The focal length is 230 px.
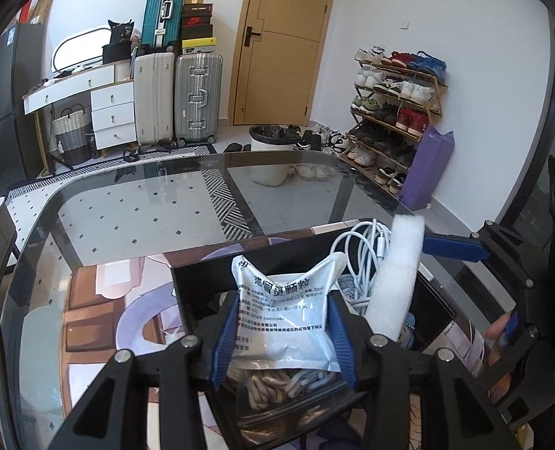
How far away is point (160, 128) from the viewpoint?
148.2 cm

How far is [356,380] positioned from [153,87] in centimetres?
181.5

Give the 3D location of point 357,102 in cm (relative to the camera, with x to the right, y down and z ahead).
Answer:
(59.5, -93.7, 152.5)

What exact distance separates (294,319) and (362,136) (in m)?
1.780

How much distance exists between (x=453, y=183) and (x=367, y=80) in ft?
3.039

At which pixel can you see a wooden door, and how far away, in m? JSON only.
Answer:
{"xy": [282, 57], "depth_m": 1.902}

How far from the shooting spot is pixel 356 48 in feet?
5.271

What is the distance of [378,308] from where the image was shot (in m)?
0.116

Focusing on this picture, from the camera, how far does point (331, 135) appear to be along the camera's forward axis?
6.416 feet

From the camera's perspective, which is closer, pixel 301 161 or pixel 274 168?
pixel 274 168

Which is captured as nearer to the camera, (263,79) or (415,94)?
(415,94)

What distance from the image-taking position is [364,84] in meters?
1.371

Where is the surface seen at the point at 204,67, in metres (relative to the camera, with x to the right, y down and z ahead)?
(-0.519, -1.118, 1.316)

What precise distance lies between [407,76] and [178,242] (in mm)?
1643

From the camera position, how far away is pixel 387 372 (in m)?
0.057

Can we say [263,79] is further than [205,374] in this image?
Yes

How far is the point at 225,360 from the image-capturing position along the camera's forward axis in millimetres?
77

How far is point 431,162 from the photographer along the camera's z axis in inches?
44.25
